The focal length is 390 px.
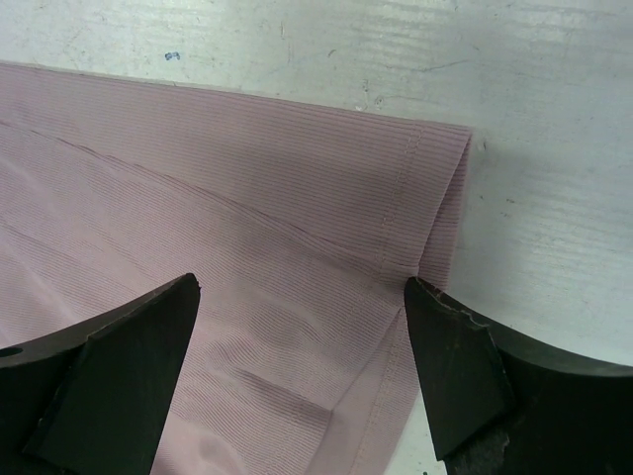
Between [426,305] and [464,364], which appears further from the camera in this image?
[426,305]

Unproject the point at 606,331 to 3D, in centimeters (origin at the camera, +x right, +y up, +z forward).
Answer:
(10.5, -3.2, 13.8)

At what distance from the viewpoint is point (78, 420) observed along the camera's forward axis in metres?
0.076

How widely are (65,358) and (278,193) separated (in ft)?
0.335

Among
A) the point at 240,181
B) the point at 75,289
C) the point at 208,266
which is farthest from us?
the point at 75,289

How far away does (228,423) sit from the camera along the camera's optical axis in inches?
9.52

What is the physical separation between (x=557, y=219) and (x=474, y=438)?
81 mm

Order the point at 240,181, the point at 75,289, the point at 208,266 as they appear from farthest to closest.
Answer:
the point at 75,289 > the point at 208,266 > the point at 240,181

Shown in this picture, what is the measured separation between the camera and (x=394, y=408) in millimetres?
190

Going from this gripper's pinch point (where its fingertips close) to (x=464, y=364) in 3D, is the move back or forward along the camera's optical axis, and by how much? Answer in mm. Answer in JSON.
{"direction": "back", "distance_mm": 58}

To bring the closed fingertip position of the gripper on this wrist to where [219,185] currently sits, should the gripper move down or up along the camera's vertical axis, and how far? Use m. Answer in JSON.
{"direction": "up", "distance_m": 0.042}

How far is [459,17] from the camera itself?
4.48 inches

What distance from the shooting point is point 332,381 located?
196 mm

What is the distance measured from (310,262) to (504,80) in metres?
0.098

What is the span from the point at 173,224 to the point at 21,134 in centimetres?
9.4

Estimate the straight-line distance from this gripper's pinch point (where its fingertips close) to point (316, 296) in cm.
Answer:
2.8

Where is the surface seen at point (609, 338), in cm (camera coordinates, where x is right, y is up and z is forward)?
(10.7, -3.5, 13.9)

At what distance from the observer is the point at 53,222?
8.50 inches

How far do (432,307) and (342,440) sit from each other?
0.134 meters

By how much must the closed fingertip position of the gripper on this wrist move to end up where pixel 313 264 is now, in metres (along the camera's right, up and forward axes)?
(0.005, 0.007, 0.020)

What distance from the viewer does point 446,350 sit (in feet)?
0.342

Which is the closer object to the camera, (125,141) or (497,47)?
(497,47)

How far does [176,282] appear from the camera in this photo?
0.133 meters

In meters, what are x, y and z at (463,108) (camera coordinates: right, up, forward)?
(0.047, 0.043, 0.124)

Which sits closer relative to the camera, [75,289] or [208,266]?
[208,266]

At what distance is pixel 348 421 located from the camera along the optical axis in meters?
0.204

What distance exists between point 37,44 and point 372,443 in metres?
0.251
